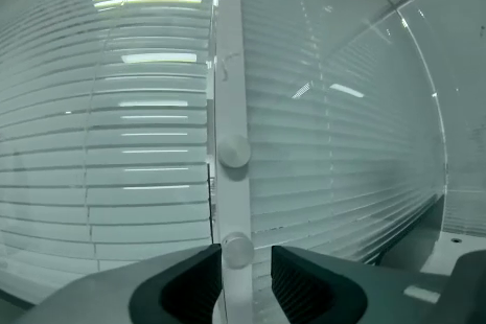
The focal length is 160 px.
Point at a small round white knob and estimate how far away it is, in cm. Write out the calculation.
Position in the image: (232, 147)
Endpoints: (217, 151), (250, 151)
Size in pixels = 250 - 217 = 33 px
True size: about 3.1 cm
Distance from the camera = focal length * true size / size in pixels = 160 * 3.1 / 33 = 15.0 cm
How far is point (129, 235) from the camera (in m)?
0.132
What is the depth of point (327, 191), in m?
0.223
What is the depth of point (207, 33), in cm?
15.8
